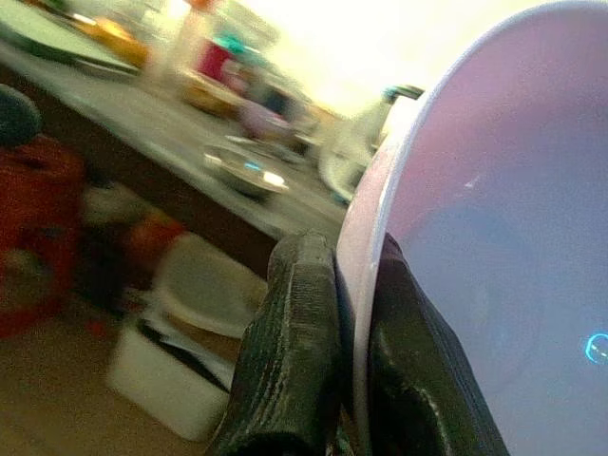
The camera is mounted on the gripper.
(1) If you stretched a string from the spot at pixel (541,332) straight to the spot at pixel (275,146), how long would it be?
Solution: Estimated: 91.1 cm.
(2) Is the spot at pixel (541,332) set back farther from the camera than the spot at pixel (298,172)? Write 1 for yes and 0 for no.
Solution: 0
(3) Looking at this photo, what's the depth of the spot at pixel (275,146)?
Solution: I'd say 99.9 cm.
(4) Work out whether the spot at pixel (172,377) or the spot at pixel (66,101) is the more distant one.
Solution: I'd go with the spot at pixel (172,377).
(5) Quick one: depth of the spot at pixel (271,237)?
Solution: It's about 54.8 cm away.
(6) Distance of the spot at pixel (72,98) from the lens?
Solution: Looks like 57.2 cm.
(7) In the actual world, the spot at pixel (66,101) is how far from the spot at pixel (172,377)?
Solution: Approximately 67.9 cm.
